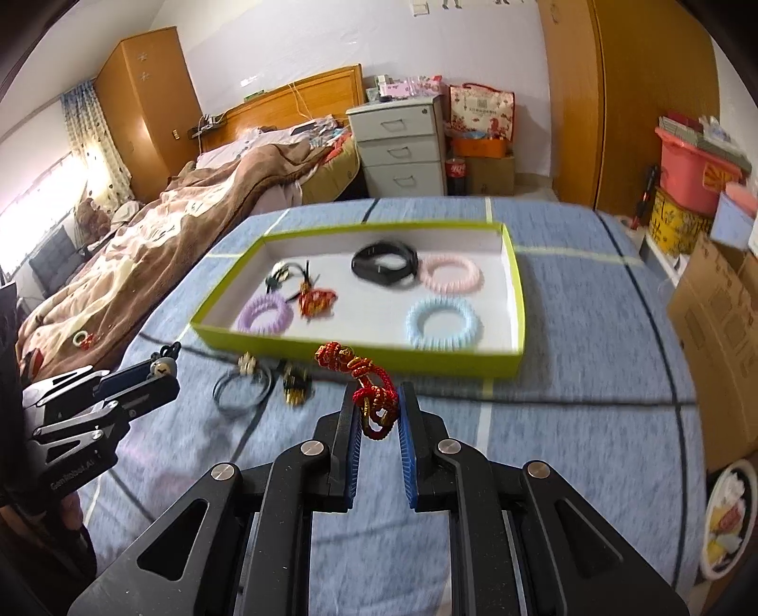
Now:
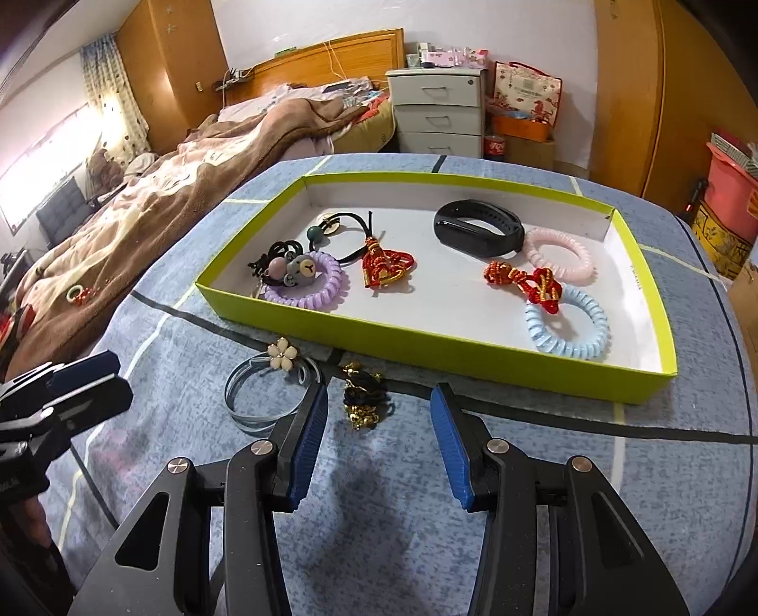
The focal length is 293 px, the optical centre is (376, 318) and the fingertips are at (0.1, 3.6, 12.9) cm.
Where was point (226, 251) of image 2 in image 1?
[210, 298]
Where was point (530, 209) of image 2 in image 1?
[436, 238]
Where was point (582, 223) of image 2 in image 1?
[479, 242]
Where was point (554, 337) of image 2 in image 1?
[428, 336]
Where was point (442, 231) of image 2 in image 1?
[357, 270]
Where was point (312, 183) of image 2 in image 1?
[269, 241]
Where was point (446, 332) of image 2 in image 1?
[351, 342]
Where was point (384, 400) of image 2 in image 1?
[309, 387]
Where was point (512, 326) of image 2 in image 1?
[397, 332]
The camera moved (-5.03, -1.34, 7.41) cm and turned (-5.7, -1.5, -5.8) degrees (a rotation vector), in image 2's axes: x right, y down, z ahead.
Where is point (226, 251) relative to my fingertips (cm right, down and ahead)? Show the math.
Same point in image 1: (210, 298)
Lens distortion: too large to triangulate
Estimated depth ≈ 18.4 cm
Right of the camera ≈ -10.7 cm
Down from the camera ≈ -4.7 cm
From the fingertips = (right, down, depth) − fingertips = (-10.7, -4.7, 18.4) − (0.1, 3.6, 12.9) = (-10.8, -8.3, 5.5) cm
Between the fingers? no
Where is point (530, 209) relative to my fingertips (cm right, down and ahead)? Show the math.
Same point in image 1: (436, 238)
Lens distortion: too large to triangulate
Estimated depth ≈ 19.4 cm
Right of the camera ≈ 12.0 cm
Down from the camera ≈ -8.5 cm
From the fingertips = (right, down, depth) − fingertips = (12.0, -8.5, 19.4) − (0.1, 3.6, 12.9) = (11.9, -12.1, 6.5) cm
Between the fingers? no
